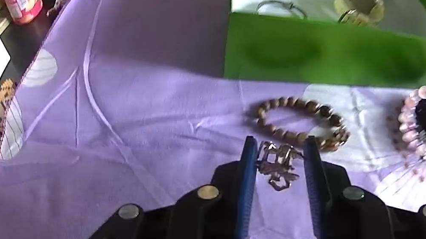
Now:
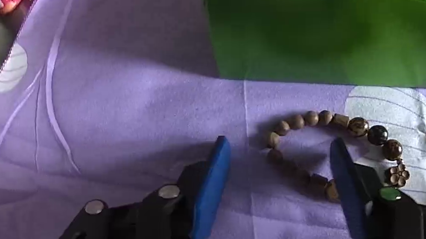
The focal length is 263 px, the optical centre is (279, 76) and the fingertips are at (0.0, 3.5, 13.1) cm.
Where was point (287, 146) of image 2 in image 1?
[269, 117]
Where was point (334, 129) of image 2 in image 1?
[297, 108]
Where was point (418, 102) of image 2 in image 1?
[353, 94]
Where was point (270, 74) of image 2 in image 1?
[255, 76]
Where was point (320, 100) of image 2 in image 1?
[287, 92]
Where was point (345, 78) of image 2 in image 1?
[303, 79]
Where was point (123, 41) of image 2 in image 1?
[149, 53]
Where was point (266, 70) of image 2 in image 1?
[252, 74]
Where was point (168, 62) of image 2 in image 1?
[187, 68]
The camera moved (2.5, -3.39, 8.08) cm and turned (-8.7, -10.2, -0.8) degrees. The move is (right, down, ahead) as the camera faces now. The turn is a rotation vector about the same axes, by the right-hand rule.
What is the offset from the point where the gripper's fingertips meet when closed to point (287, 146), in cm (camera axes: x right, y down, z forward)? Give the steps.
Match in image 1: (269, 117)
Lens distortion: small
With the camera's turn undone = (269, 117) rotated by (8.7, 10.2, 0.8) degrees = (316, 77)
Disparity in y = 77 - 146 = -69 px
Pixels from centre = 77 - 76 = 1 px
Depth = (focal length × move down - pixels from centre × move ahead) / disparity = (263 × (-3.39) - 1 × 8.08) / (-69) = (-891.57 - 8.08) / (-69) = -899.65 / (-69) = 13.0 cm
Right of the camera = (x - centre x) × depth / focal length = (287 - 279) × 13.0 / 263 = 0.4 cm
Down from the camera = (y - centre y) × depth / focal length = (146 - 76) × 13.0 / 263 = 3.5 cm
From the fingertips = (right, down, depth) - fingertips = (0.4, 3.5, 13.0) - (0.0, 3.5, 13.1) = (0.4, 0.0, -0.1) cm
Between the fingers? yes
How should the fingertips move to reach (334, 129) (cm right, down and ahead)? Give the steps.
Match in image 1: (297, 108)
Lens distortion: small
With the camera's turn undone = (297, 108) rotated by (8.7, 10.2, 0.8) degrees = (345, 69)
Disparity in y = 69 - 129 = -60 px
Pixels from centre = 69 - 76 = -7 px
Depth = (focal length × move down - pixels from centre × move ahead) / disparity = (263 × (-3.39) - (-7) × 8.08) / (-60) = (-891.57 - (-56.56)) / (-60) = -835.01 / (-60) = 13.9 cm
Right of the camera = (x - centre x) × depth / focal length = (334 - 279) × 13.9 / 263 = 2.9 cm
Down from the camera = (y - centre y) × depth / focal length = (129 - 76) × 13.9 / 263 = 2.8 cm
From the fingertips = (right, down, depth) - fingertips = (2.9, 2.8, 13.9) - (0.0, 3.5, 13.1) = (2.9, -0.7, 0.8) cm
Between the fingers? maybe
